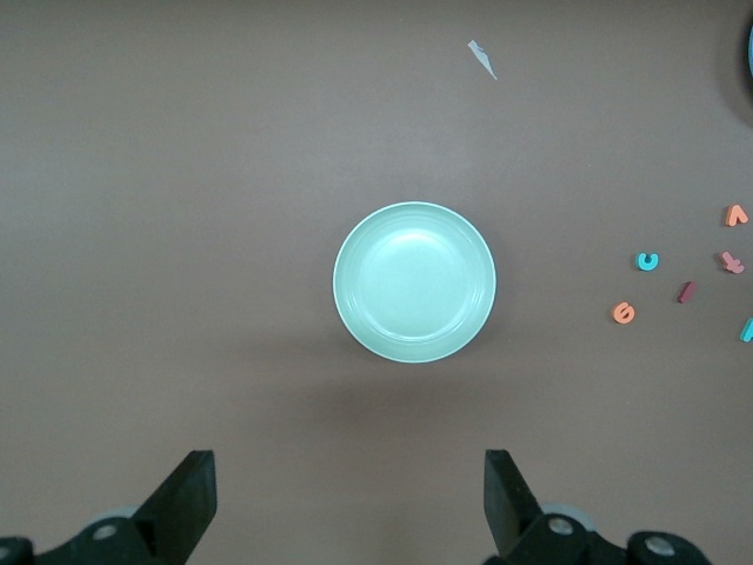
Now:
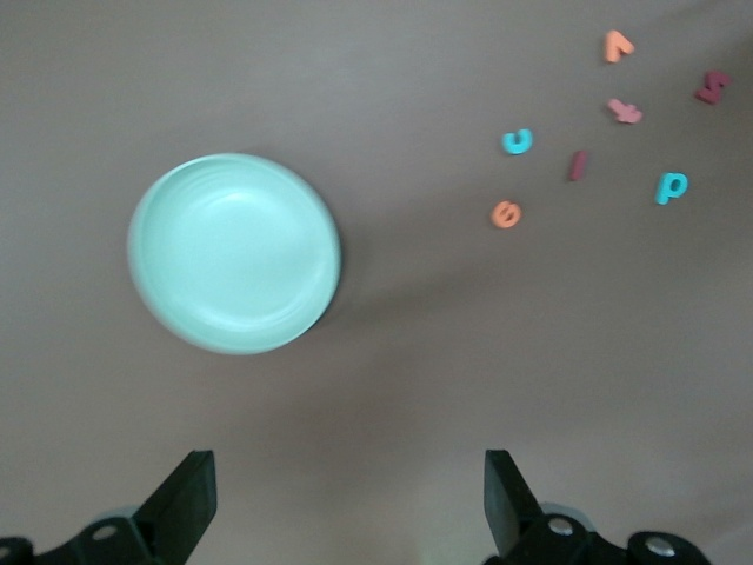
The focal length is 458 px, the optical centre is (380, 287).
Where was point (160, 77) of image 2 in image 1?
[404, 137]
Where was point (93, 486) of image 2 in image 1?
[203, 441]
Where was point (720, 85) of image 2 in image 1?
out of view
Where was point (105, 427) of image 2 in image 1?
[238, 391]
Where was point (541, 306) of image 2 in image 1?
[630, 396]
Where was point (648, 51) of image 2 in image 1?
out of view
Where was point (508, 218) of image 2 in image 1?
[624, 316]
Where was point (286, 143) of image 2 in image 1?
[476, 210]
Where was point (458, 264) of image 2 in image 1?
[574, 341]
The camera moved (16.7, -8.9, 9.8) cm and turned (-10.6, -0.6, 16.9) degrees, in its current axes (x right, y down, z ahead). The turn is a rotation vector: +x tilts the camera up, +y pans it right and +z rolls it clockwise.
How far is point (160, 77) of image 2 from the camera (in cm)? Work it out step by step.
Match in image 1: (404, 137)
Lens distortion: small
Without the rotation = (404, 137) rotated by (10.6, 0.6, -16.9) degrees = (349, 36)
Shift in x = 349 - 160 = 189 px
Pixels from centre = 349 - 380 = -31 px
Depth = (focal length * move right - pixels from centre * move ahead) / shift = (458 * 16.7 - (-31) * 9.8) / 189 = (7648.6 - (-303.8)) / 189 = 7952.4 / 189 = 42.1 cm
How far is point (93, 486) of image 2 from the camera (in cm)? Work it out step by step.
Match in image 1: (203, 441)
Lens distortion: small
Without the rotation = (203, 441) rotated by (10.6, 0.6, -16.9) degrees = (255, 393)
Shift in x = 255 - 93 = 162 px
Pixels from centre = 255 - 380 = -125 px
Depth = (focal length * move right - pixels from centre * move ahead) / shift = (458 * 16.7 - (-125) * 9.8) / 162 = (7648.6 - (-1225)) / 162 = 8873.6 / 162 = 54.8 cm
